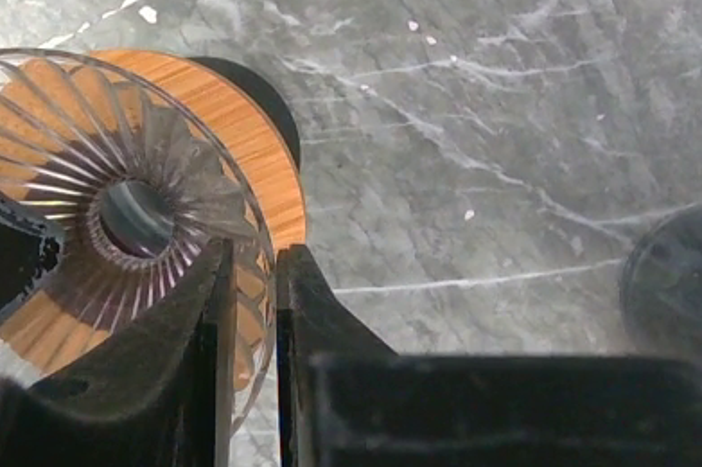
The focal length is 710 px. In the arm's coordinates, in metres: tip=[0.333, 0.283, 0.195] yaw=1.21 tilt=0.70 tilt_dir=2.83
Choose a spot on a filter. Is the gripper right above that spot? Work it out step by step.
Filter: at (67, 132)
Where the gripper would land: (285, 201)
Offset right in the image ≈ -0.059 m
Offset up in the image ≈ 0.018 m
Image right, in the arm's axes = (cos(yaw), sin(yaw)) = (cos(1.21), sin(1.21)) = (0.353, 0.936)
Image up, in the arm's axes = (-sin(yaw), cos(yaw)) = (-0.936, 0.353)
Move = offset right * image right + offset up * image up = -0.059 * (0.353, 0.936) + 0.018 * (-0.936, 0.353) = (-0.038, -0.049) m
Goal = tip + move = (0.333, 0.283) + (-0.038, -0.049) = (0.295, 0.234) m
Length of the move = sqrt((-0.038)^2 + (-0.049)^2) = 0.062 m
Lined up (within 0.02 m)? 0.062 >= 0.02, so no
